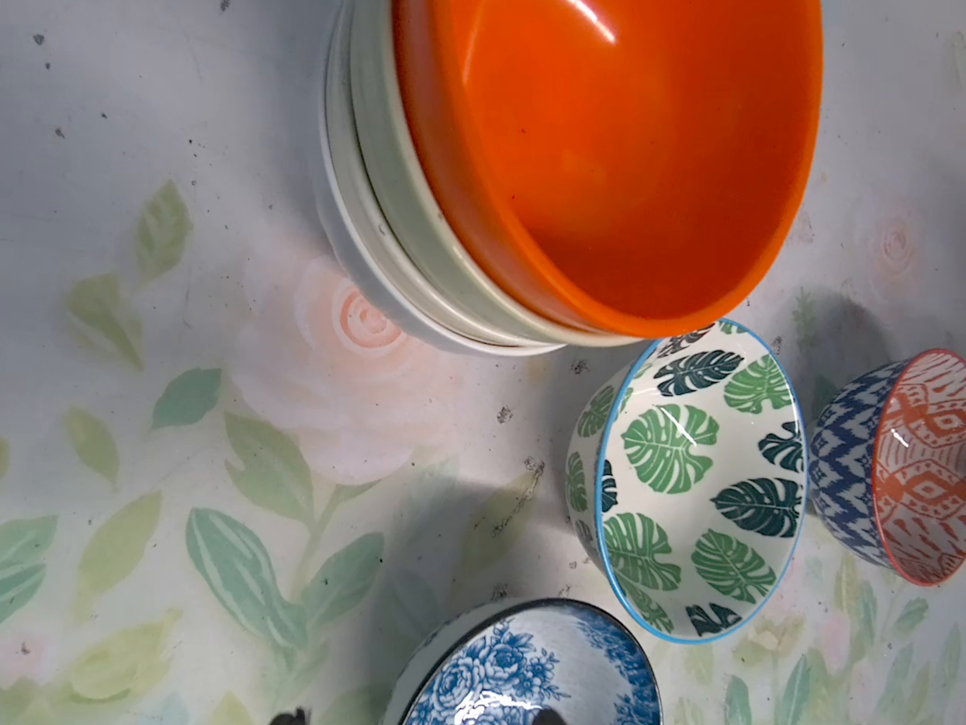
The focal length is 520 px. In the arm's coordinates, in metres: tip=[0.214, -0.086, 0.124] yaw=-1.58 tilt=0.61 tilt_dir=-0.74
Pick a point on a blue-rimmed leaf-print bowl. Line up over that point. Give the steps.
Blue-rimmed leaf-print bowl: pixel (688, 459)
Where the gripper would land: (291, 555)
Gap right in the picture ~ 0.193 m
Gap up in the picture ~ 0.027 m
Picture right, in the arm's axes = (cos(yaw), sin(yaw)) = (cos(-1.58), sin(-1.58)) = (-0.009, -1.000)
Picture up, in the arm's axes = (-sin(yaw), cos(yaw)) = (1.000, -0.009)
Move = gap right * picture right + gap up * picture up = 0.193 * (-0.009, -1.000) + 0.027 * (1.000, -0.009) = (0.025, -0.193) m
New position = tip + move = (0.214, -0.086) + (0.025, -0.193) = (0.239, -0.279) m
Distance to move = sqrt(0.025**2 + (-0.193)**2) = 0.195 m
Lined up already (within 0.02 m)? 0.195 >= 0.02, so no
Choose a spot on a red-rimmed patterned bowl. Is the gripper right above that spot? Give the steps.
Red-rimmed patterned bowl: pixel (900, 443)
Where the gripper would land: (291, 555)
Gap right in the picture ~ 0.366 m
Gap up in the picture ~ 0.029 m
Picture right, in the arm's axes = (cos(yaw), sin(yaw)) = (cos(-1.58), sin(-1.58)) = (-0.009, -1.000)
Picture up, in the arm's axes = (-sin(yaw), cos(yaw)) = (1.000, -0.009)
Move = gap right * picture right + gap up * picture up = 0.366 * (-0.009, -1.000) + 0.029 * (1.000, -0.009) = (0.026, -0.366) m
New position = tip + move = (0.214, -0.086) + (0.026, -0.366) = (0.240, -0.452) m
Distance to move = sqrt(0.026**2 + (-0.366)**2) = 0.367 m
Lined up (within 0.02 m)? 0.367 >= 0.02, so no
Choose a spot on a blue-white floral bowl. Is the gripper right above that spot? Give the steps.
Blue-white floral bowl: pixel (522, 657)
Where the gripper would land: (291, 555)
Gap right in the picture ~ 0.094 m
Gap up in the picture ~ -0.048 m
Picture right, in the arm's axes = (cos(yaw), sin(yaw)) = (cos(-1.58), sin(-1.58)) = (-0.009, -1.000)
Picture up, in the arm's axes = (-sin(yaw), cos(yaw)) = (1.000, -0.009)
Move = gap right * picture right + gap up * picture up = 0.094 * (-0.009, -1.000) + (-0.048) * (1.000, -0.009) = (-0.049, -0.094) m
New position = tip + move = (0.214, -0.086) + (-0.049, -0.094) = (0.165, -0.180) m
Distance to move = sqrt((-0.049)**2 + (-0.094)**2) = 0.106 m
Lined up (within 0.02 m)? 0.106 >= 0.02, so no
